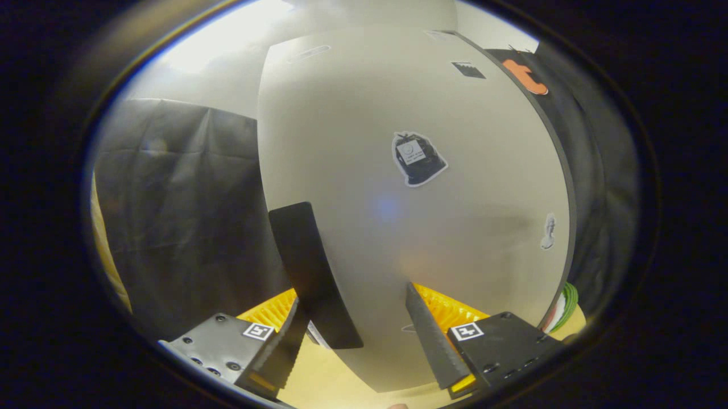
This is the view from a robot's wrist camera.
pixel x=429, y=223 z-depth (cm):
14.4
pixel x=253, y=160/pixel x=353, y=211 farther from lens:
pixel x=253, y=160
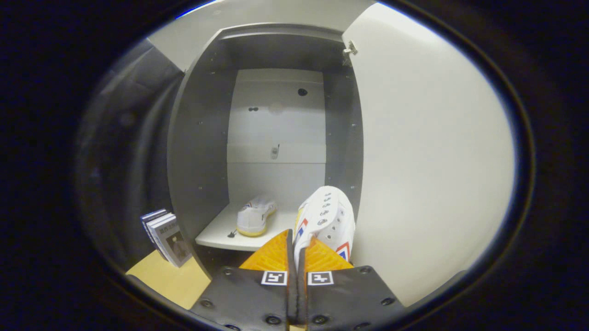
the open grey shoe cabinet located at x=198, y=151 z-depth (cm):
27.2
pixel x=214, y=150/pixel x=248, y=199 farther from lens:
pixel x=248, y=199
